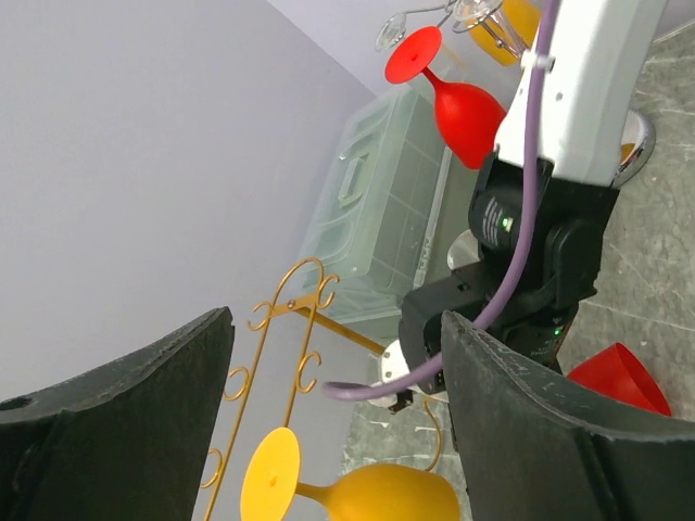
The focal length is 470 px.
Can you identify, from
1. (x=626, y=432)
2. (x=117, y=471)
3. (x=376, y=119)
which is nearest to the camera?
(x=626, y=432)

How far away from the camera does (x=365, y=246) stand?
2.226ft

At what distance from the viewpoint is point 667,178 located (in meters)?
0.58

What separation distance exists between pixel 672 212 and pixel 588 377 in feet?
0.85

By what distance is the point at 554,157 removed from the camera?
10.59 inches

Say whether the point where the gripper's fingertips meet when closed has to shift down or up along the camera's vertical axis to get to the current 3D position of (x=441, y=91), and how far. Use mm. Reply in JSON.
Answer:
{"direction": "up", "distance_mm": 212}

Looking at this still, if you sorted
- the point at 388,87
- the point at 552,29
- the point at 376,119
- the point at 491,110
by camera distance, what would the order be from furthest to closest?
the point at 388,87
the point at 376,119
the point at 491,110
the point at 552,29

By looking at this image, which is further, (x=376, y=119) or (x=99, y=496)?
(x=376, y=119)

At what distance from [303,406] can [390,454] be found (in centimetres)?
16.4

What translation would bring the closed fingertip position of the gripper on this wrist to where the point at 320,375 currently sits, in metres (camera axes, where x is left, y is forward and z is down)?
(0.042, 0.669, 0.181)

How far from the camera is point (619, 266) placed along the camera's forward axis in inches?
22.68

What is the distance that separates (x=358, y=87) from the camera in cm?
100.2

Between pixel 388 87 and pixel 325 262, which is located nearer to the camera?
pixel 325 262

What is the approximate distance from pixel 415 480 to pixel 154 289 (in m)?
0.47

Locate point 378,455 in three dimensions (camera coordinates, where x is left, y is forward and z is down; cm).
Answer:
(-5.0, 74.2, 31.0)

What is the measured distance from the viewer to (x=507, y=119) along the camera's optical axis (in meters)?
0.30

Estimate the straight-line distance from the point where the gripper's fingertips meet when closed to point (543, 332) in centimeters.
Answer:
21.3

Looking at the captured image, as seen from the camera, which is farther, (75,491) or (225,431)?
(225,431)

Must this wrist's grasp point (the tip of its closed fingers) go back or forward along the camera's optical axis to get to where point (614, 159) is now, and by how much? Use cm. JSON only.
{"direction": "forward", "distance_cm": 12.7}

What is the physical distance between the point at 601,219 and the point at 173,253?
0.60 m

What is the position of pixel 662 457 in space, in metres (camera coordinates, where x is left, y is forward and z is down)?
(-0.031, 0.045, 0.019)

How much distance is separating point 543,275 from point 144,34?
2.439ft

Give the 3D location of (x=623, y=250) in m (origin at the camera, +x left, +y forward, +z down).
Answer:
(-0.348, 0.581, -0.013)

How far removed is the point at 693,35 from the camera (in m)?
0.65

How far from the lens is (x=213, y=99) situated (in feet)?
2.62

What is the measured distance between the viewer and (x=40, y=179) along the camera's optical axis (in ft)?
2.08

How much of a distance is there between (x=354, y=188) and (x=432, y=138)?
0.16m
